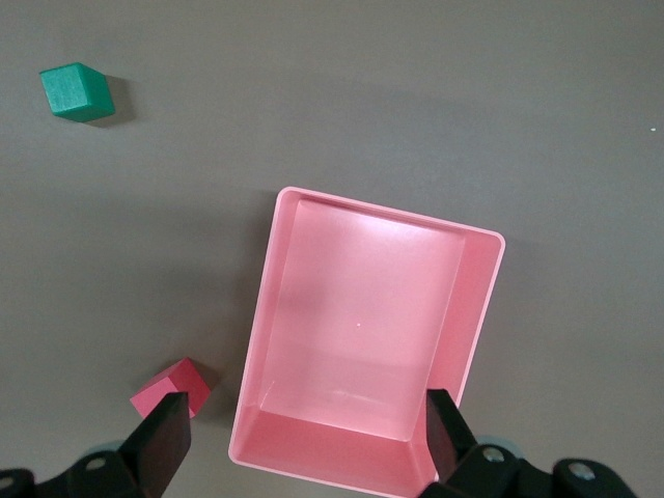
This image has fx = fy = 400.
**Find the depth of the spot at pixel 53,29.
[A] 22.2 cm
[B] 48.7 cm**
B

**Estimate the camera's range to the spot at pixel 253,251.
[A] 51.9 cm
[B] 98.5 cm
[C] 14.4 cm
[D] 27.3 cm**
A

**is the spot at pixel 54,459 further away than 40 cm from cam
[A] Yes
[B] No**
A

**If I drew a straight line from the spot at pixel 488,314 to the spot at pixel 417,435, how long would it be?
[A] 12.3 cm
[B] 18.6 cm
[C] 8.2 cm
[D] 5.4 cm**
B

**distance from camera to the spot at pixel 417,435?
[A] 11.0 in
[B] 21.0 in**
B

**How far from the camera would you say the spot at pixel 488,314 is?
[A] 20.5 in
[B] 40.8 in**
A

